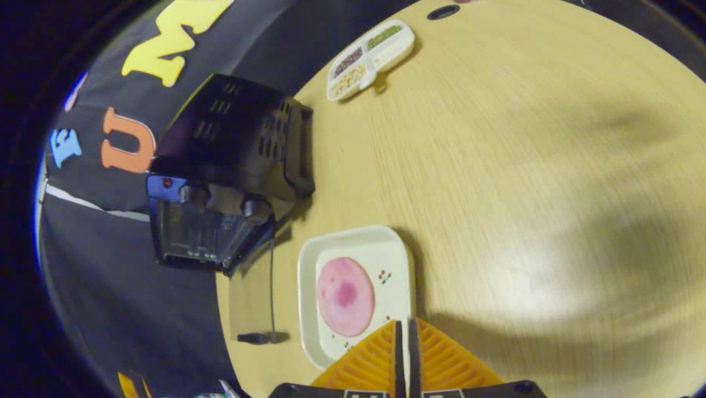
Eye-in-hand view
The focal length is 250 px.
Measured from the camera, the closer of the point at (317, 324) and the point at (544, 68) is the point at (544, 68).
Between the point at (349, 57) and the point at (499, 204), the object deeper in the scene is the point at (349, 57).
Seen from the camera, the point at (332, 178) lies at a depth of 0.27 m.
